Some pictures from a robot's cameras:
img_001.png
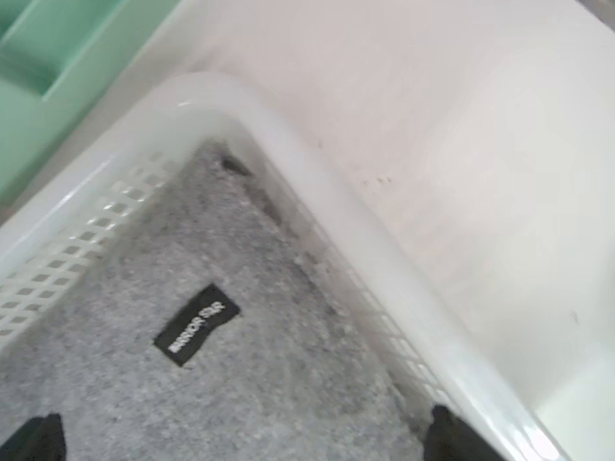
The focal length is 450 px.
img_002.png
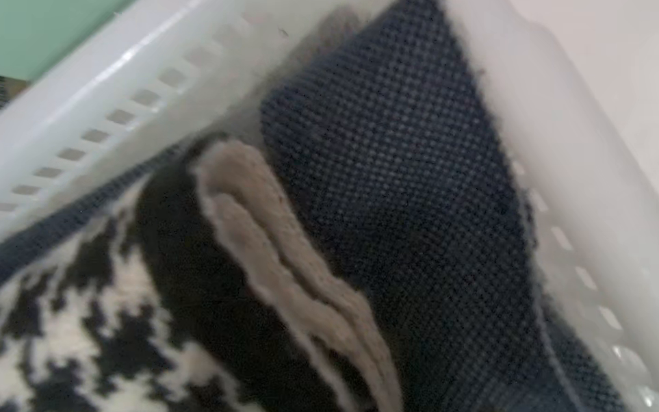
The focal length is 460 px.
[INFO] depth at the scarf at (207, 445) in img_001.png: 8 in
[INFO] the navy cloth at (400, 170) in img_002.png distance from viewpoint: 4 in
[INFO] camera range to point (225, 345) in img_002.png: 4 in
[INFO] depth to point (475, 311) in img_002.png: 4 in
